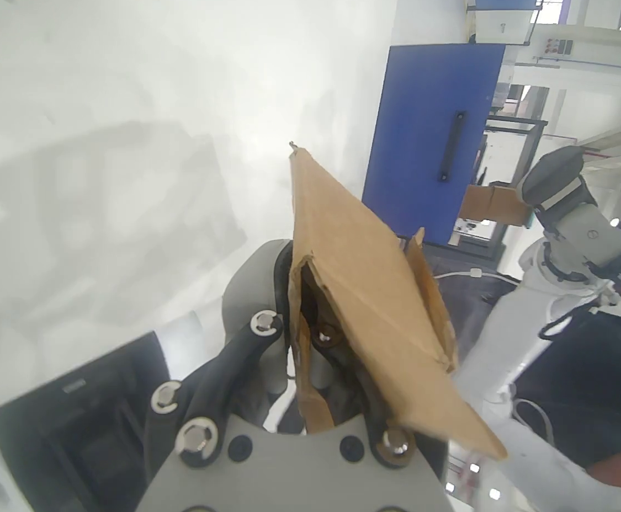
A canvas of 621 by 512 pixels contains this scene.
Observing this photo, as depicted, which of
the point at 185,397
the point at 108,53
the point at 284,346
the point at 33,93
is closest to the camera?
the point at 185,397

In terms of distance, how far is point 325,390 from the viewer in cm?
8.6

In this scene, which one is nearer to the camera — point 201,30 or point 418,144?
point 201,30

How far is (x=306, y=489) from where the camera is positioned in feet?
0.17

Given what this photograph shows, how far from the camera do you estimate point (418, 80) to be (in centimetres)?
56.7

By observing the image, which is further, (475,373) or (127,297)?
(475,373)

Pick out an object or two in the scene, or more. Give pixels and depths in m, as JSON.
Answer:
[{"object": "black handle", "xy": [451, 144], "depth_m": 0.556}, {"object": "cabinet", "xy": [415, 140], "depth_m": 0.592}]

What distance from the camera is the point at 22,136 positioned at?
11.6cm

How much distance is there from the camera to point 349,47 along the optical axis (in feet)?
1.20

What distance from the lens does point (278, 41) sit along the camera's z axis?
24.8 centimetres

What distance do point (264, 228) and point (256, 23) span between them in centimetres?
18.9

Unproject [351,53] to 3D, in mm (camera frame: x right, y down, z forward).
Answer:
(57, -284, 371)

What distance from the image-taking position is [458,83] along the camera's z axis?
0.54m

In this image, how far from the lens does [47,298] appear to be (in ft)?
0.47

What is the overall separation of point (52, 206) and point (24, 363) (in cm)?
9.6

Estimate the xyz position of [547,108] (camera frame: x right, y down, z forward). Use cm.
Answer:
(483.2, -299.6, 523.4)

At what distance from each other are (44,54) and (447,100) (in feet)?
2.10

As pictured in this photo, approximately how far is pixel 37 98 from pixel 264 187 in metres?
0.19
